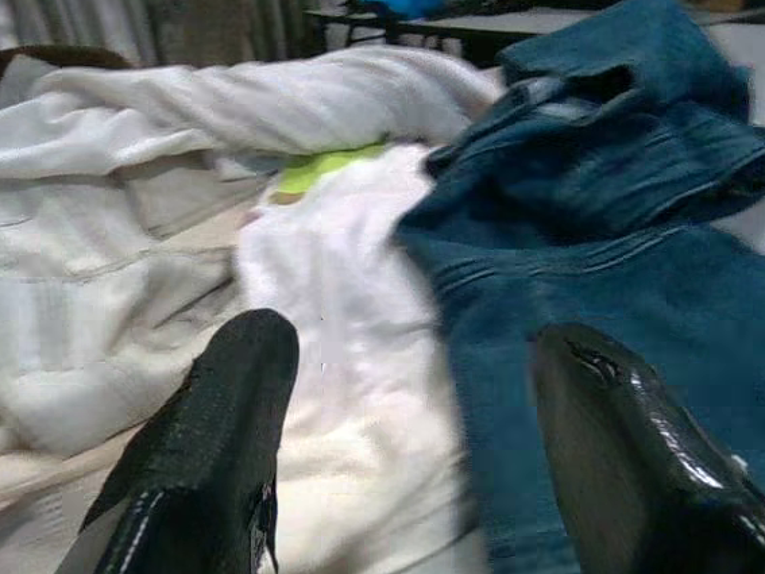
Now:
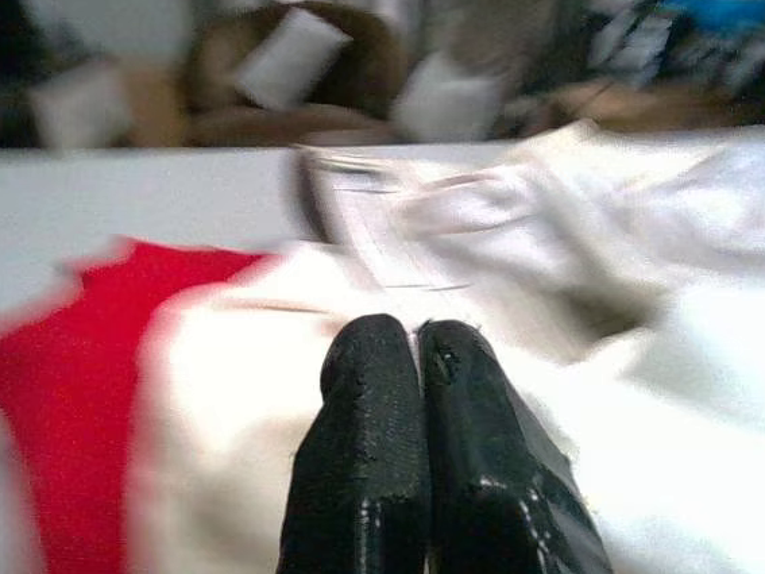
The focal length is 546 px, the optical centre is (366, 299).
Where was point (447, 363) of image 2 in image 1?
on the gripper
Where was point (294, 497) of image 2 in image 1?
on the gripper
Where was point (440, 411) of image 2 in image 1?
on the gripper
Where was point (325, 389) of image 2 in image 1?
on the gripper
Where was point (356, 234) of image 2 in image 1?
out of view
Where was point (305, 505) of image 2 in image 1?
on the gripper
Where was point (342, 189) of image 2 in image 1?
out of view
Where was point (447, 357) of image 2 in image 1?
on the gripper
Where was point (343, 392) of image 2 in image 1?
on the gripper
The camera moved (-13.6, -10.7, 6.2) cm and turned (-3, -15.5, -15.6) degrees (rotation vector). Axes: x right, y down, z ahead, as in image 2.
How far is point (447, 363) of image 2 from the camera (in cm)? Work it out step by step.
In image 1: it moves with the camera, so can't triangulate
Depth ≈ 7.7 cm
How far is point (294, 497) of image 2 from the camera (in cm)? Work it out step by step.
In image 1: it moves with the camera, so can't triangulate
Depth ≈ 6.3 cm
